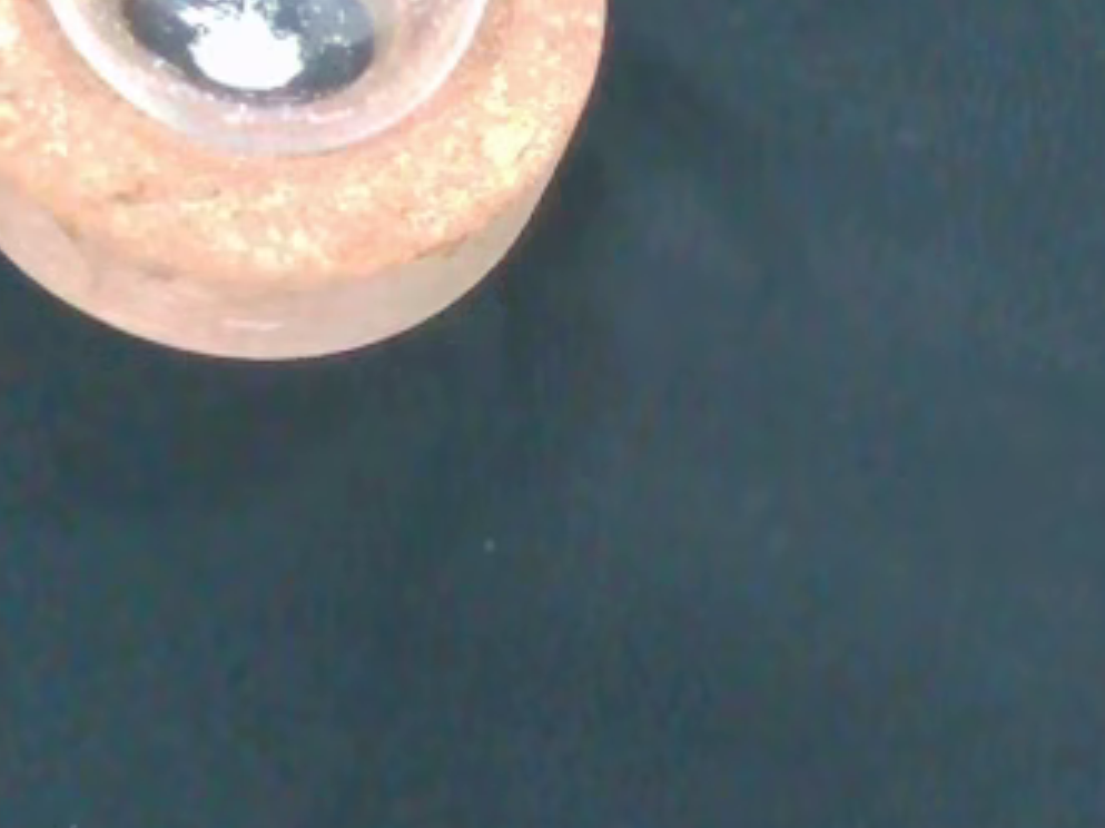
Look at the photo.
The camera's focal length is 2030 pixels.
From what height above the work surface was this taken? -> about 24.2 cm
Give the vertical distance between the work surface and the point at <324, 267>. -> about 2.8 cm
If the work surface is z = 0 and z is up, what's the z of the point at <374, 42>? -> about 3.4 cm
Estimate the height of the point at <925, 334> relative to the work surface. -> about 0.0 cm
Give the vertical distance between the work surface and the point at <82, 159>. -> about 3.0 cm
